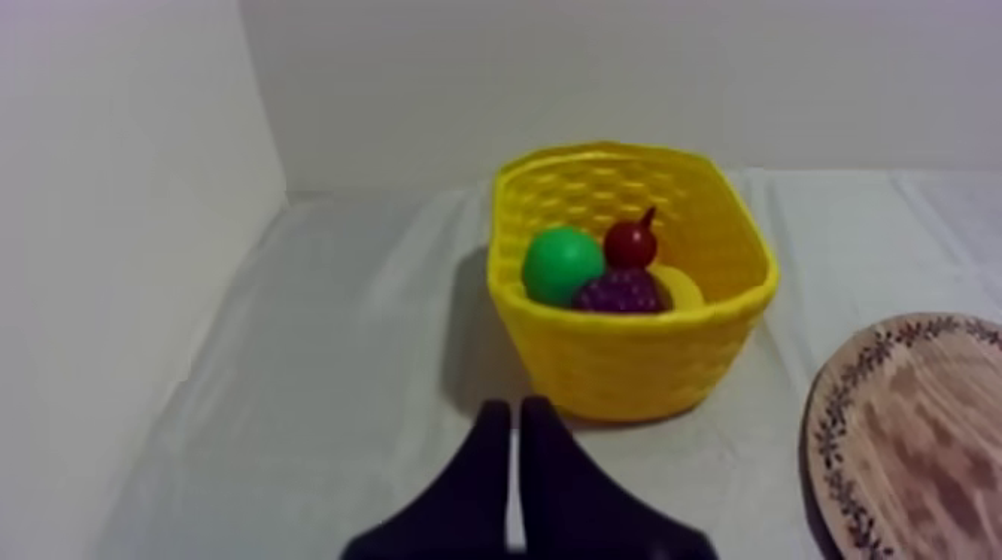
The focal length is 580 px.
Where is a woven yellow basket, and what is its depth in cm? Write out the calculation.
Pixel: (626, 373)
Endpoints: (486, 273), (773, 295)
Size in the image = √((773 - 486)² + (295 - 273)²) = 288 px
Real size ≈ 17.5 cm
Distance from the camera = focal length · real size / size in the image = 580 · 17.5 / 288 = 35.2 cm
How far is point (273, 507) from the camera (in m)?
0.365
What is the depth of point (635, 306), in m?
0.403
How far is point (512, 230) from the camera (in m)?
0.465
